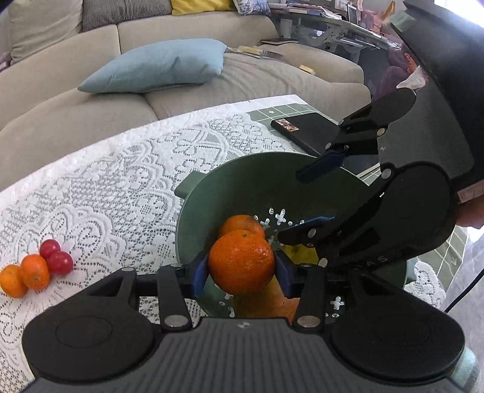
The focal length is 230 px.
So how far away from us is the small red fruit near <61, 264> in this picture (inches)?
Approximately 7.4 inches.
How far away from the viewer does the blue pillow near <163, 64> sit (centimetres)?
That's 51.5 centimetres.
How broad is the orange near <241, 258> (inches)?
Roughly 1.6 inches.
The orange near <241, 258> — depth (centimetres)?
Depth: 12.7 centimetres.
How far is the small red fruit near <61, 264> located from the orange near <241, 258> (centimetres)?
roughly 21.8 centimetres
